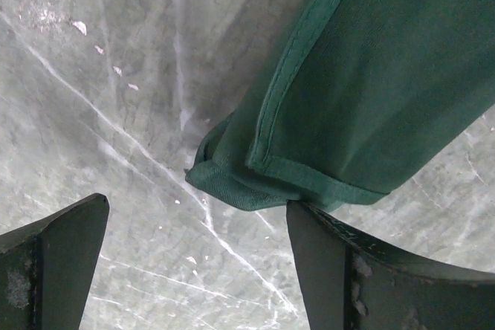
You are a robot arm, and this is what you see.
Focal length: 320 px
**Question:** After a 0.03 m push forward along its pointing axis, is the end effector still shy of the cloth seen at (396, 58)? Answer yes or no.
**Answer:** No

**Question:** Operator question: is the cloth seen at (396, 58) on the right of the gripper? Answer yes or no.
**Answer:** Yes

